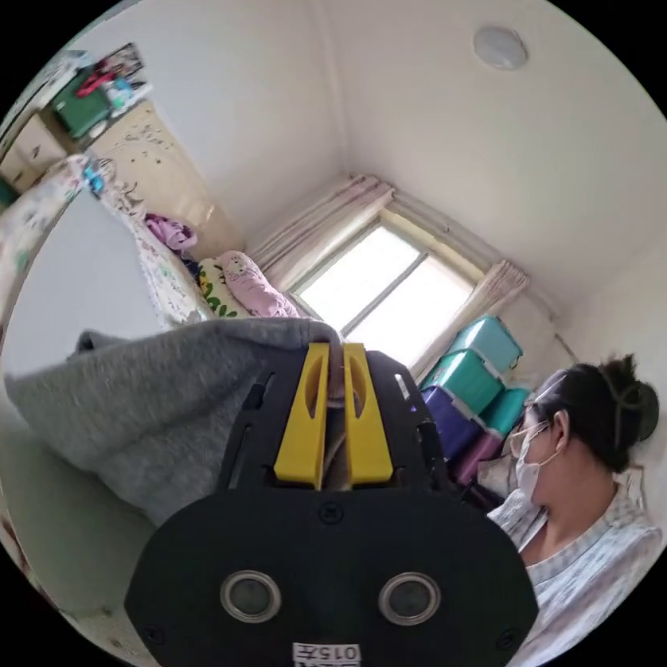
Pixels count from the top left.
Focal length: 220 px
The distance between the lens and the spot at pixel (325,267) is 2.62 m.
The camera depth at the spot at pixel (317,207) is 2.49 m.
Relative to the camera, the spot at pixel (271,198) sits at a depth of 2.35 m.
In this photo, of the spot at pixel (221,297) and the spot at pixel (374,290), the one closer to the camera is the spot at pixel (221,297).
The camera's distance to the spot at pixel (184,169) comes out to 1.35 m.
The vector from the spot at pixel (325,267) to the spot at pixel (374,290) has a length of 0.65 m.
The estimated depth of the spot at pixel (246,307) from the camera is 1.55 m.
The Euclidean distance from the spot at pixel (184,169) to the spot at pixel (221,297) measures 1.23 m.
